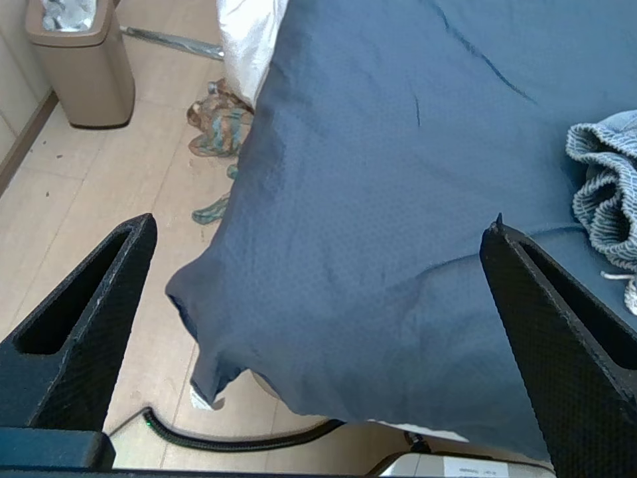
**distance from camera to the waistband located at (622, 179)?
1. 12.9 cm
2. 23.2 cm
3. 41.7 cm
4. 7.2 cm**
3

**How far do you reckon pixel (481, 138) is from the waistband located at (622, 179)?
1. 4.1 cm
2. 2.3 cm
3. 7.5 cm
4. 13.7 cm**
4

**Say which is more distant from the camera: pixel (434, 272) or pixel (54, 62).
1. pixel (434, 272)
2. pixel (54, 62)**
2

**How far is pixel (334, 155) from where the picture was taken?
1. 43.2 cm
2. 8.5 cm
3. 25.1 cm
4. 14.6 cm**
1

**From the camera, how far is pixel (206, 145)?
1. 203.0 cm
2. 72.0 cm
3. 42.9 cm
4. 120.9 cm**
4

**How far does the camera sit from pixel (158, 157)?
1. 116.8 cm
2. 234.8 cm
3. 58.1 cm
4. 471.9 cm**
1

